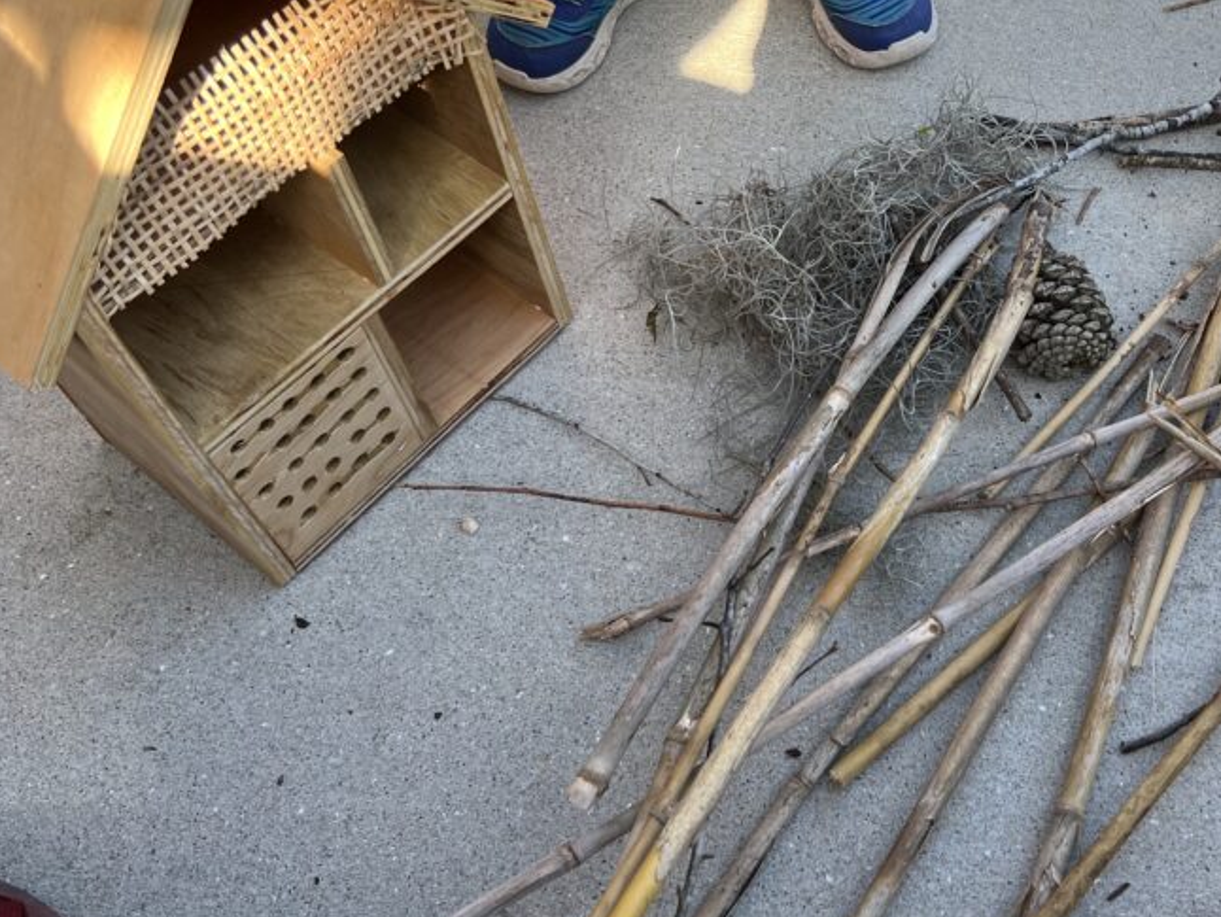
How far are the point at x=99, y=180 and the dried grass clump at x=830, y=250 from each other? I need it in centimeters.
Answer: 45.6 cm
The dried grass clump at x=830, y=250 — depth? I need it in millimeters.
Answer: 1228 mm
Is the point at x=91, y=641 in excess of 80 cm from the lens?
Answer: yes
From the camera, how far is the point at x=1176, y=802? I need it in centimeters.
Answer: 110.1 cm
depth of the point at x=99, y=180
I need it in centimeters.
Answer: 93.2 cm
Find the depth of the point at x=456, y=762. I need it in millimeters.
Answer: 1113 mm
